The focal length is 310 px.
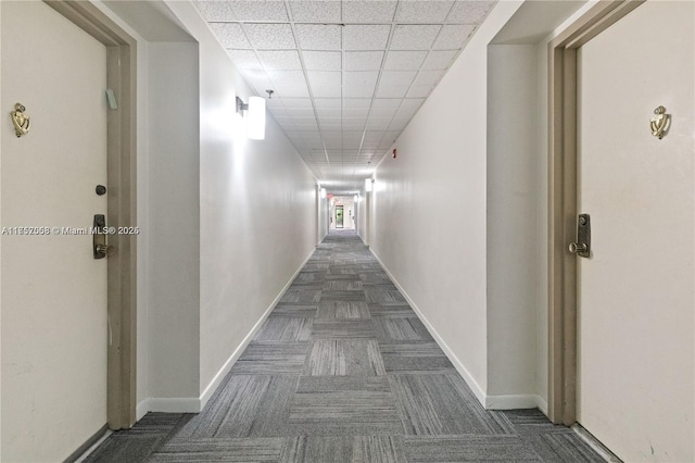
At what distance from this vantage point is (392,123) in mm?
3932

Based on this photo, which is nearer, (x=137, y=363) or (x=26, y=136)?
(x=26, y=136)

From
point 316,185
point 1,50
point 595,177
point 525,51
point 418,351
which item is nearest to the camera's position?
point 1,50

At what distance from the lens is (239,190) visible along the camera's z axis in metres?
2.49

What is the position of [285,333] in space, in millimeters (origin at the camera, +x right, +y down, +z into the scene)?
(-591, 961, 2977)

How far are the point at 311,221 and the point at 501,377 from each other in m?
6.98

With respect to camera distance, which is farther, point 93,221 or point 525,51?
point 525,51

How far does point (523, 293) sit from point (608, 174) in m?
0.76

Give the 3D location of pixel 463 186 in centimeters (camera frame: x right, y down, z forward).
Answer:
(80, -31, 217)

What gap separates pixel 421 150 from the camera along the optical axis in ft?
10.9

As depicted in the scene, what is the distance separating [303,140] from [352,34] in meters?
3.06

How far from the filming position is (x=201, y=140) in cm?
179

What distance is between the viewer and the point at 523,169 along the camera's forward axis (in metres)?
1.82

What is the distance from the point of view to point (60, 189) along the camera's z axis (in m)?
1.32

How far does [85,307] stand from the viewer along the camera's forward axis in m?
1.47

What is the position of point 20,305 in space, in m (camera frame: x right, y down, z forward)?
(-1.20, 0.27, 1.15)

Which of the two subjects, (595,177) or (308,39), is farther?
(308,39)

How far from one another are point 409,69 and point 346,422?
2438 mm

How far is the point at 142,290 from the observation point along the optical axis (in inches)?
68.6

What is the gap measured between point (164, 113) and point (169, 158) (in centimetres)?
25

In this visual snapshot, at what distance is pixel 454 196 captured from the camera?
235 centimetres

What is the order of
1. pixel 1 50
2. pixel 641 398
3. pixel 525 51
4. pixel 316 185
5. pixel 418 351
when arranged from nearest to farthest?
pixel 1 50
pixel 641 398
pixel 525 51
pixel 418 351
pixel 316 185

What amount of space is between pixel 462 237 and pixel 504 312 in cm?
58
